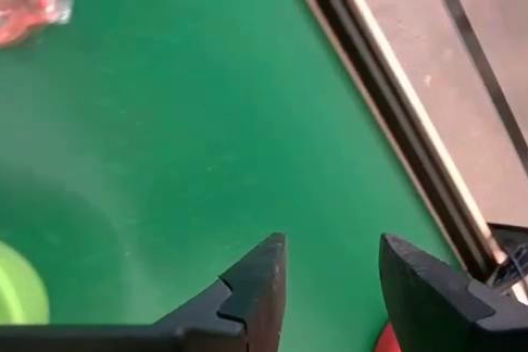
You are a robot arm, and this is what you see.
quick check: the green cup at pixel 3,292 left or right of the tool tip Left.
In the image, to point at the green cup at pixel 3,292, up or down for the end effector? Down.
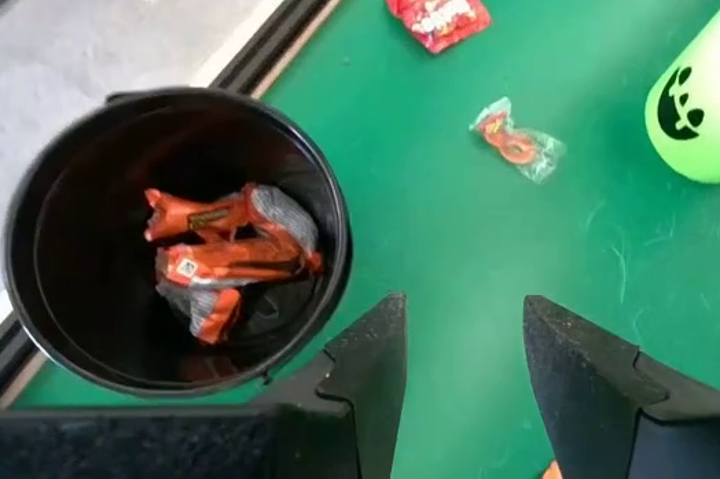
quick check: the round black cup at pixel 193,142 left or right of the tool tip Left.
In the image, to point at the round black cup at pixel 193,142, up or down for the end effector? Up.
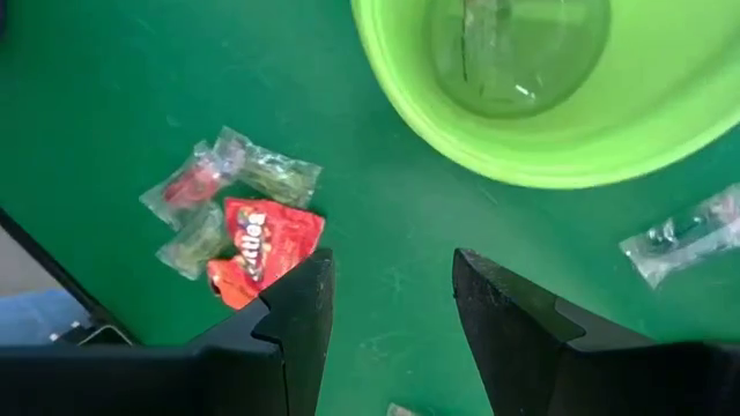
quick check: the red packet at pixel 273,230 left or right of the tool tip Left.
